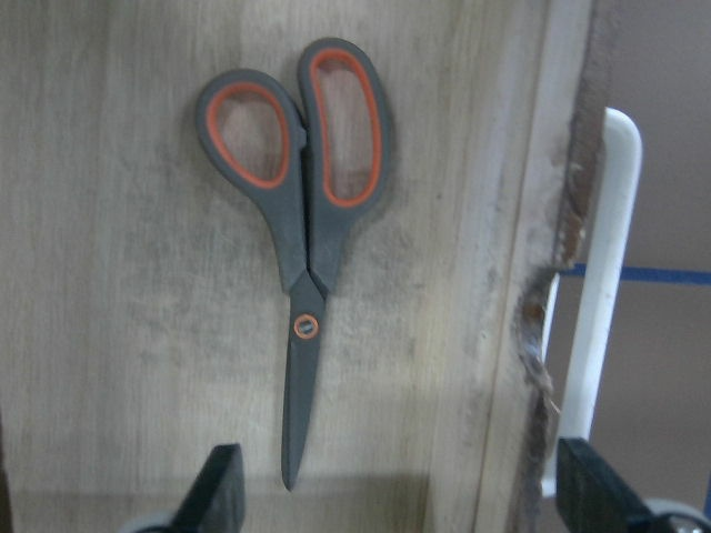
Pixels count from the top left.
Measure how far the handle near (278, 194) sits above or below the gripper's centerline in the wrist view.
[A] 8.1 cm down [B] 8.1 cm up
[B]
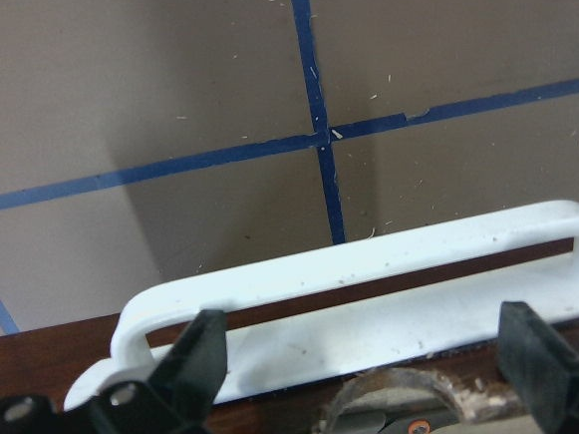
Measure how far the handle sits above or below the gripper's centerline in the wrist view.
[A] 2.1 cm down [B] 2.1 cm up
[B]
